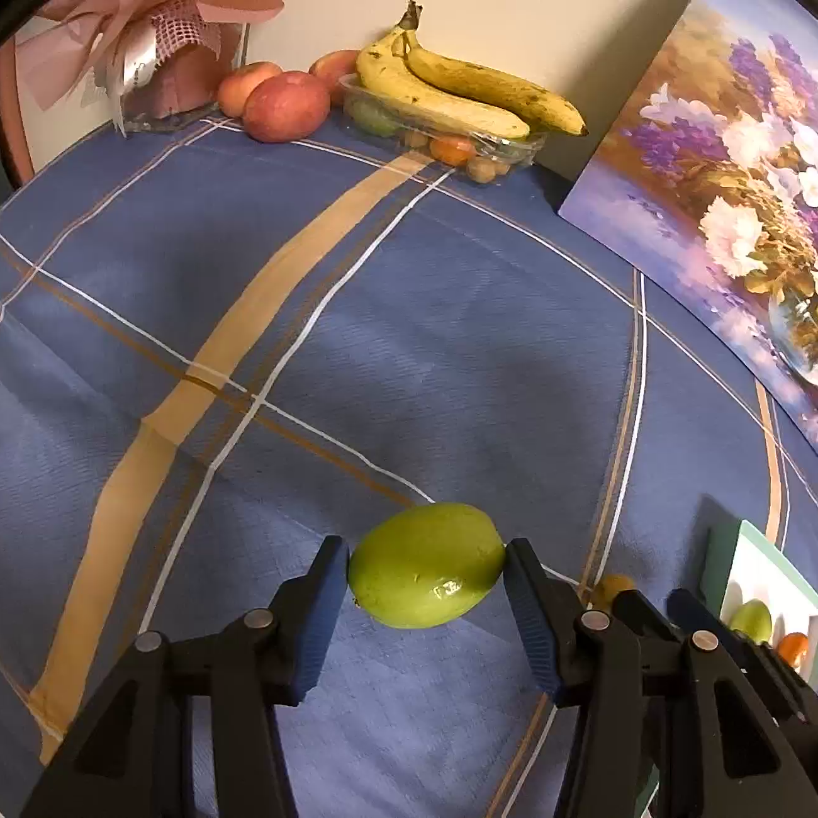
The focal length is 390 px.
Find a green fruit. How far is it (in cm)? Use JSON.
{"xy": [427, 564], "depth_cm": 10.8}
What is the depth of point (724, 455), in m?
0.245
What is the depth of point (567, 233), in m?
0.286
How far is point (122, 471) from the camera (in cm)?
14.2
